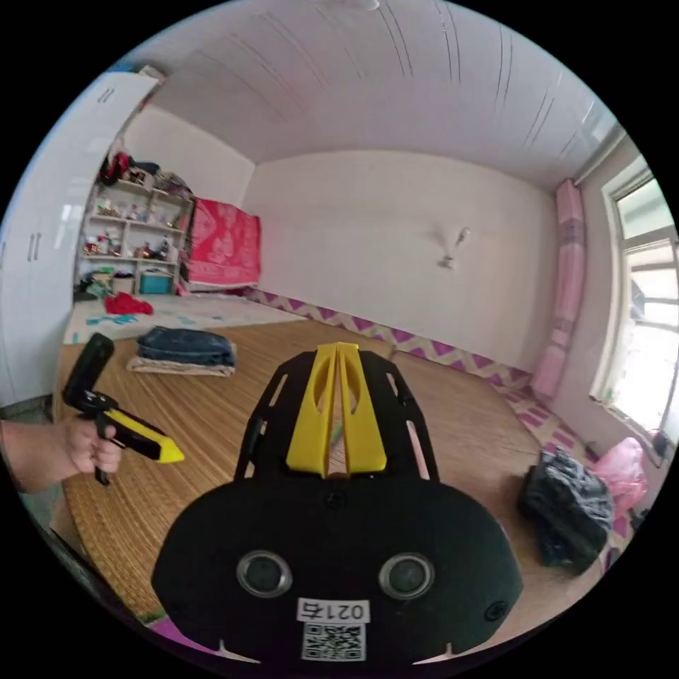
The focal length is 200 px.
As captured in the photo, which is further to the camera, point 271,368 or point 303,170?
point 303,170

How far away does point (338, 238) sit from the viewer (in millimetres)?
2583

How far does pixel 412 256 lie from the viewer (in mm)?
2271

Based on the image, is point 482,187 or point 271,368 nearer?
point 271,368

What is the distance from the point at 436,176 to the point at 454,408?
9.267 ft

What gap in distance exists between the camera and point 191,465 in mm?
365

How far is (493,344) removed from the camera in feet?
6.721

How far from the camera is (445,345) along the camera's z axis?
89.60 inches

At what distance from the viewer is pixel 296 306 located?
3.002m

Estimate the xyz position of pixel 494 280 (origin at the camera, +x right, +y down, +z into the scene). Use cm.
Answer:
(183.1, -77.8, 193.3)

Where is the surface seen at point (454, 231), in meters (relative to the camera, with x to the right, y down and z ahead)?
(1.373, -1.397, 2.014)

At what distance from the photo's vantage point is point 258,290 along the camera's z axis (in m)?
3.243

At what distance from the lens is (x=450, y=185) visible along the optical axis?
74.63 inches

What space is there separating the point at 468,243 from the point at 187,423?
9.584ft

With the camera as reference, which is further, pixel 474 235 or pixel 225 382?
pixel 474 235

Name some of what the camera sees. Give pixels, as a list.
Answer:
- folded beige cloth [179,366]
- pink bag [623,474]
- red cloth [128,303]

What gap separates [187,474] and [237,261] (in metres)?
3.268

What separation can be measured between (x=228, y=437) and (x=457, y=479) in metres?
0.800
